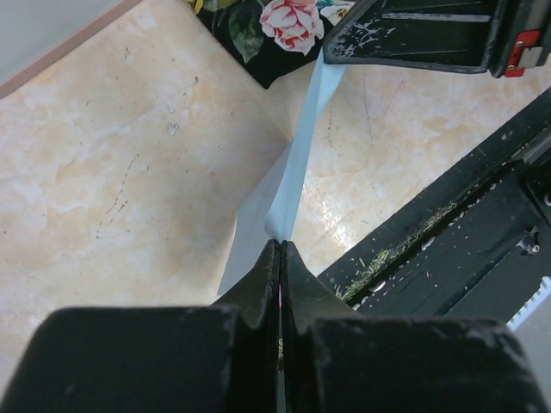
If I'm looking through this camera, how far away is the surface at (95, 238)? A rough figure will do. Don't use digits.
Twenty-four centimetres
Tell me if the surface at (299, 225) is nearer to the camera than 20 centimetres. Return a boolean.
False
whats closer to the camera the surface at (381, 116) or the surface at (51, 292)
The surface at (51, 292)
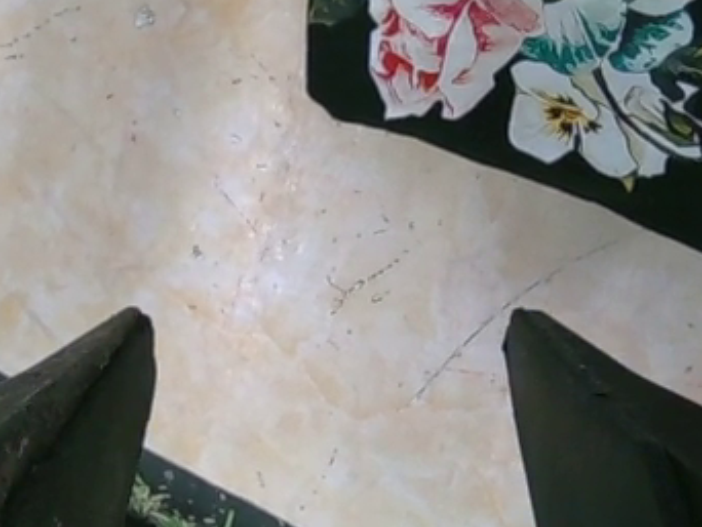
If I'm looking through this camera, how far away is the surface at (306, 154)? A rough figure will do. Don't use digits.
Twenty-eight centimetres
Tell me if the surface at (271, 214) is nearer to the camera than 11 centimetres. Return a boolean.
False
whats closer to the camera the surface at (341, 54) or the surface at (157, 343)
The surface at (341, 54)
